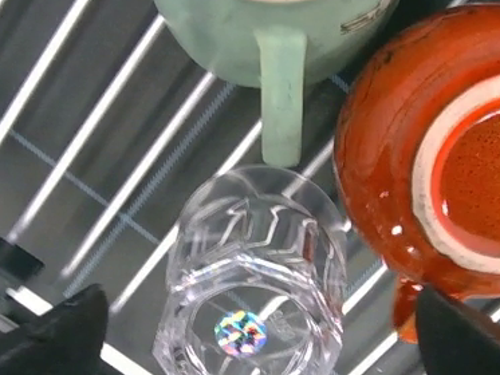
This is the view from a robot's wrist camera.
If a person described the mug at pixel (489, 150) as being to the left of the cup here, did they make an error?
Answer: Yes
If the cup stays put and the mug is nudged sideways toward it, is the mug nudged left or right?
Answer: Left
